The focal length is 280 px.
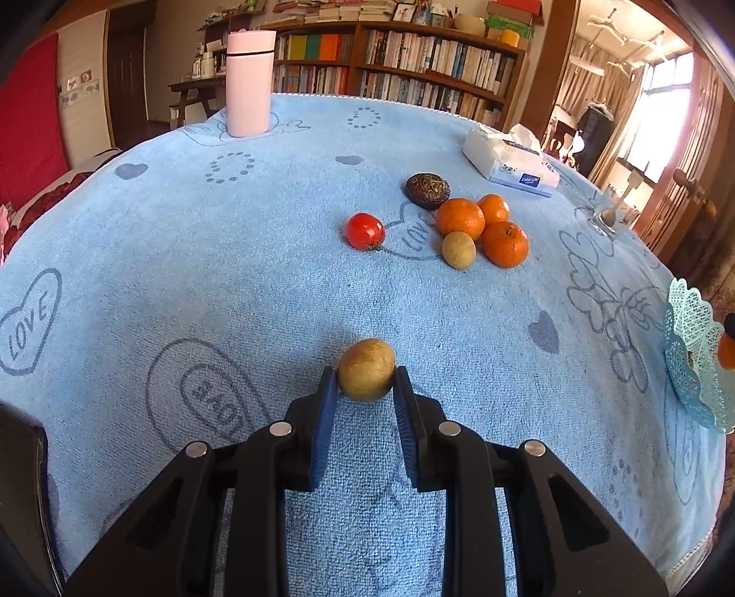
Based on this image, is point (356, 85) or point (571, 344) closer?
point (571, 344)

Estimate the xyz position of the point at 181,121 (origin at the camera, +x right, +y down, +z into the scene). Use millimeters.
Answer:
(-1809, -1786, 1919)

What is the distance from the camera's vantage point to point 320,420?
8.2 cm

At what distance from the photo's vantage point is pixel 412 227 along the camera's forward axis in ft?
0.722

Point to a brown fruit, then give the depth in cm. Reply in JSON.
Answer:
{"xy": [366, 368], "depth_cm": 11.1}

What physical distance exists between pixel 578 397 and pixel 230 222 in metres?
0.275

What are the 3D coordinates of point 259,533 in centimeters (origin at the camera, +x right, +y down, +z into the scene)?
(-2.1, 4.7, 4.0)

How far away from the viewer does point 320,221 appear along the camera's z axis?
8.12 inches

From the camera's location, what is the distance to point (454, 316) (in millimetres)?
169

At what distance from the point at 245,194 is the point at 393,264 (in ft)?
0.450

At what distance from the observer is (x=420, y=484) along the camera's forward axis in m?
0.064

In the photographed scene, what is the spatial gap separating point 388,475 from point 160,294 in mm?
159

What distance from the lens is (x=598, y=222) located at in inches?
12.50

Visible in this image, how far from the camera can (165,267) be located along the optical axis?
0.150 metres

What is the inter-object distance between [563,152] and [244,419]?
11.183 feet

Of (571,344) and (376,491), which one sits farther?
(571,344)

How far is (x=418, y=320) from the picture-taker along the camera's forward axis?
0.533 ft

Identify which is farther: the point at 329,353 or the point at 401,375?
the point at 329,353
